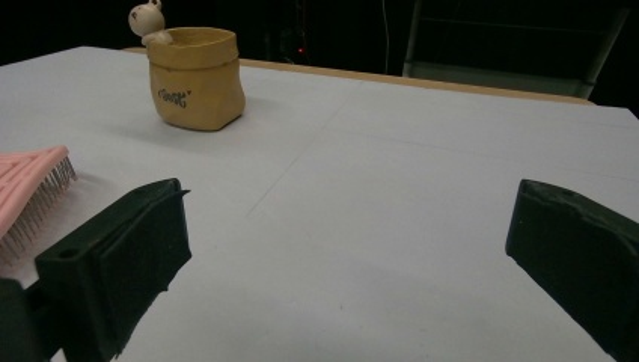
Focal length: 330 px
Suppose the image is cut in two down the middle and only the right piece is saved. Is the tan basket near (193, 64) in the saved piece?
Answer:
no
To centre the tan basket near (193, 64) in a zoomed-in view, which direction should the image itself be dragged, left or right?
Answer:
right
